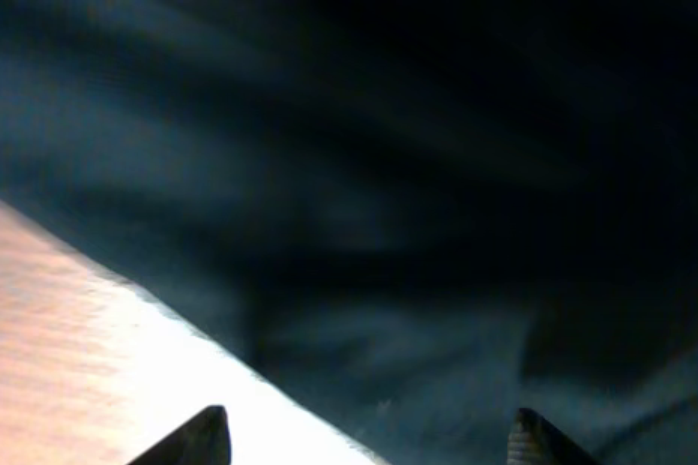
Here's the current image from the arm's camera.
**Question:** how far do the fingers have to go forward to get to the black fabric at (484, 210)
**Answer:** Roughly 33 mm.

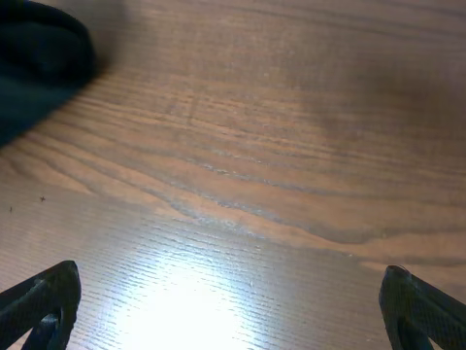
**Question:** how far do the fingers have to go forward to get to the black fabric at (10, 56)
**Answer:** Roughly 246 mm.

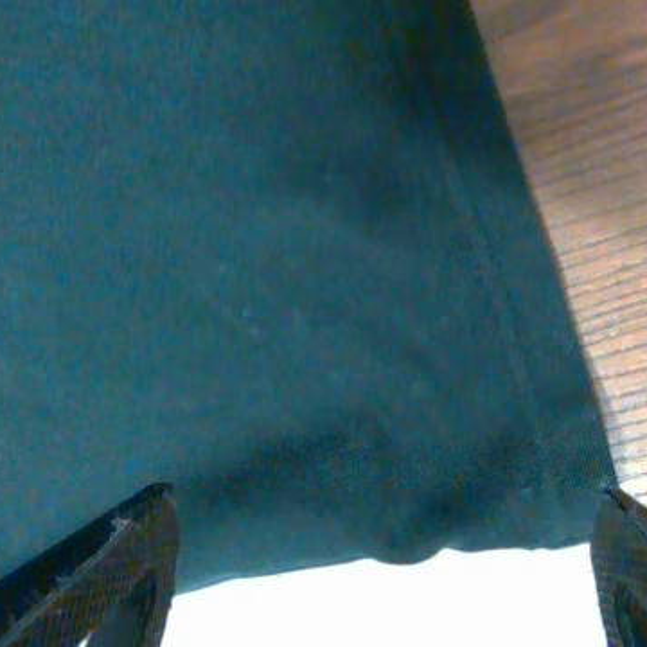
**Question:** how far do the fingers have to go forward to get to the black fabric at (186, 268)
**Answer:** Roughly 86 mm.

